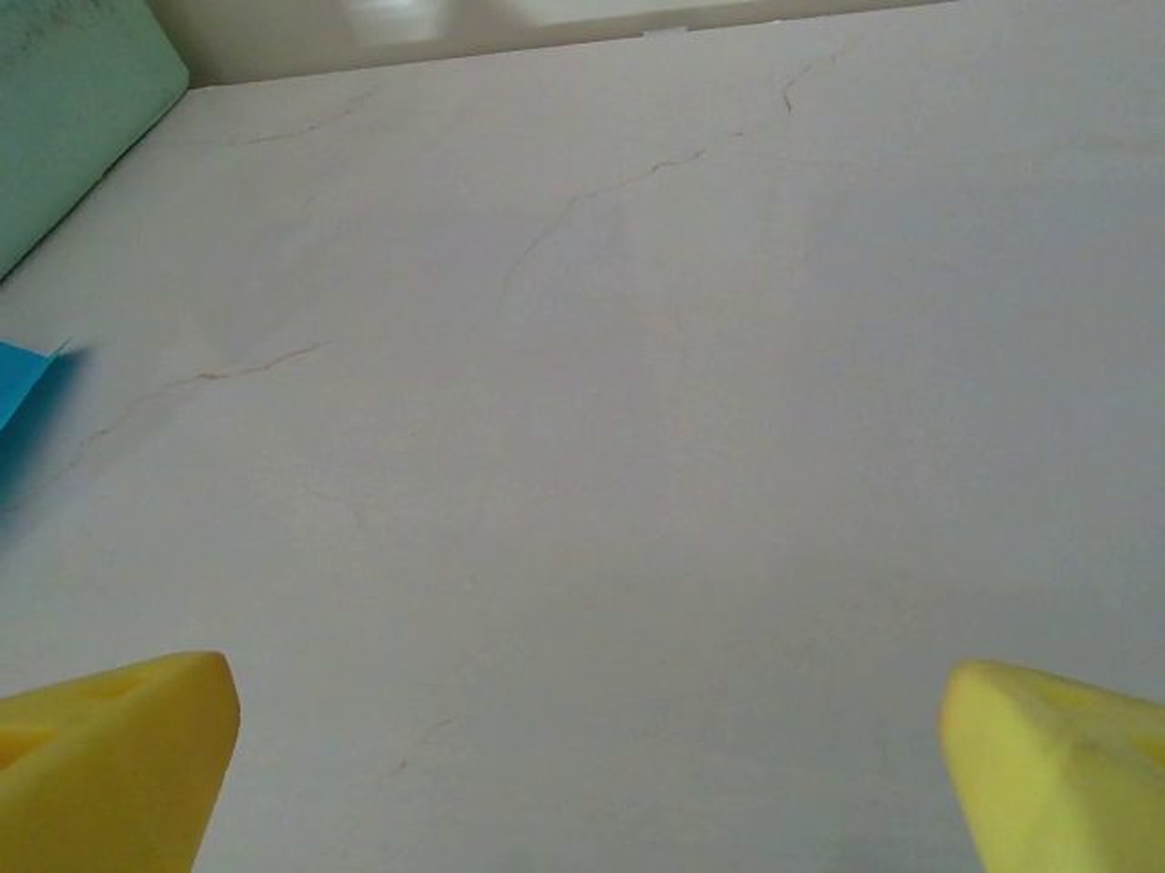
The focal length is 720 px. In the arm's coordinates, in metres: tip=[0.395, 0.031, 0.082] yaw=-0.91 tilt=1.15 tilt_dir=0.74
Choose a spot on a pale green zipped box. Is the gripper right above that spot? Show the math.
Pale green zipped box: pixel (71, 110)
Spot straight below the gripper: (640, 806)
Error right in the picture: about -0.259 m
Error up in the picture: about 0.303 m
Picture right, in the arm's axes = (cos(yaw), sin(yaw)) = (cos(-0.91), sin(-0.91)) = (0.614, -0.790)
Picture up, in the arm's axes = (-sin(yaw), cos(yaw)) = (0.790, 0.614)
Move = error right * picture right + error up * picture up = -0.259 * (0.614, -0.790) + 0.303 * (0.790, 0.614) = (0.080, 0.391) m
Target = tip + move = (0.395, 0.031) + (0.080, 0.391) = (0.475, 0.422) m
Distance to move = sqrt(0.080^2 + 0.391^2) = 0.399 m
Lined up (within 0.02 m)? 0.399 >= 0.02, so no
